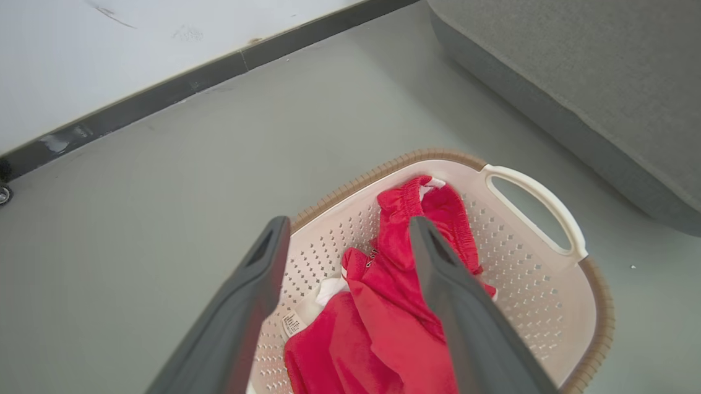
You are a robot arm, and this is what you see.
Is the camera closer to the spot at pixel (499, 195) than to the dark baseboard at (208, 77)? Yes
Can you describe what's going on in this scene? A gripper with two dark fingers is positioned over a pale basket holding red fabric. The basket sits on a plain gray floor, with a white wall and dark baseboard behind it and a gray upholstered piece at the upper right.
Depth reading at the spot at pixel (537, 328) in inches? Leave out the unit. 11.2
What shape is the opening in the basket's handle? It is an elongated, rounded oval.
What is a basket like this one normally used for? It is normally used for holding and carrying laundry.
